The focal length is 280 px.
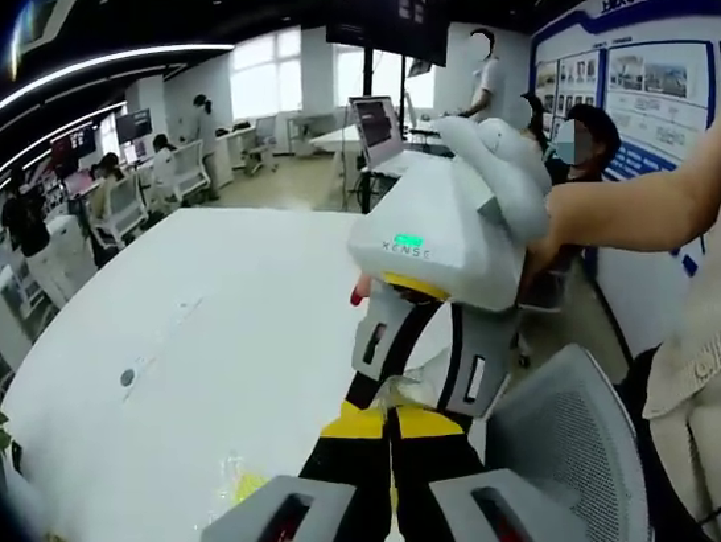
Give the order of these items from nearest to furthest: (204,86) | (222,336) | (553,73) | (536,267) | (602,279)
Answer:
1. (536,267)
2. (222,336)
3. (602,279)
4. (553,73)
5. (204,86)

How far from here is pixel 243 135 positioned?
4.111 meters

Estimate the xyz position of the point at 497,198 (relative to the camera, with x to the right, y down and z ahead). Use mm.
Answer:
(46, -25, 85)

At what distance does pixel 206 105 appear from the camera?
2.676 meters

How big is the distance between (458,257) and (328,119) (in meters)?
5.068

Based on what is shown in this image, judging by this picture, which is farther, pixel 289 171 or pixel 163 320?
pixel 289 171

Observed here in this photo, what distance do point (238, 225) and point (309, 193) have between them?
98.78 inches

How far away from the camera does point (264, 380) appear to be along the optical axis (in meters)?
0.382

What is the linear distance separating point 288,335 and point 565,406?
1.374ft

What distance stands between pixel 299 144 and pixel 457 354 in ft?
16.976

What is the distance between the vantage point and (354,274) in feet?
1.927

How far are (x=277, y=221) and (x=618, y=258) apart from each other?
2.070m

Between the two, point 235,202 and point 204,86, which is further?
point 204,86

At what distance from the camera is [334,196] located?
309.8 centimetres

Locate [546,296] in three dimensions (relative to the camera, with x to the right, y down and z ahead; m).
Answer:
(0.772, 0.106, 0.982)

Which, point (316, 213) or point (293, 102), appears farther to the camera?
point (293, 102)

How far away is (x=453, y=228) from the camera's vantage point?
0.290 ft

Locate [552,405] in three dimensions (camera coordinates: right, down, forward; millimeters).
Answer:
(211, 151, 231)

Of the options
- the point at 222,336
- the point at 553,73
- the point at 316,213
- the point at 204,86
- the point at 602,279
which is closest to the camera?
the point at 222,336

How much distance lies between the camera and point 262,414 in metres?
0.334

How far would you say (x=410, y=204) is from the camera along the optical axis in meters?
0.098

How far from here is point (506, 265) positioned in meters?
0.093

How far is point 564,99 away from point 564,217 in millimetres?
3257
